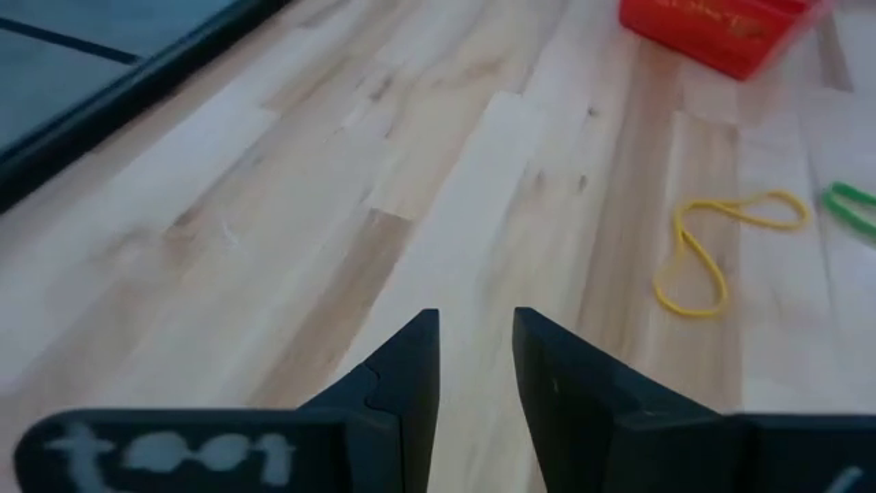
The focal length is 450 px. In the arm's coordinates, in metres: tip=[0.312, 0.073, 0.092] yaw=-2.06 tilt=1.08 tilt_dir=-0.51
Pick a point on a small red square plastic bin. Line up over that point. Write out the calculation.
Small red square plastic bin: pixel (731, 33)
Where the gripper would land: (457, 454)
Gap right in the picture ≈ 0.216 m
Gap up in the picture ≈ 0.292 m
Picture right, in the arm's axes = (cos(yaw), sin(yaw)) = (cos(-2.06), sin(-2.06)) = (-0.470, -0.883)
Picture up, in the arm's axes = (-sin(yaw), cos(yaw)) = (0.883, -0.470)
Move = gap right * picture right + gap up * picture up = 0.216 * (-0.470, -0.883) + 0.292 * (0.883, -0.470) = (0.156, -0.328) m
Target = tip + move = (0.312, 0.073) + (0.156, -0.328) = (0.468, -0.255) m
Length of the move = sqrt(0.156^2 + (-0.328)^2) = 0.363 m
Lined up already (within 0.02 m)? 0.363 >= 0.02, so no
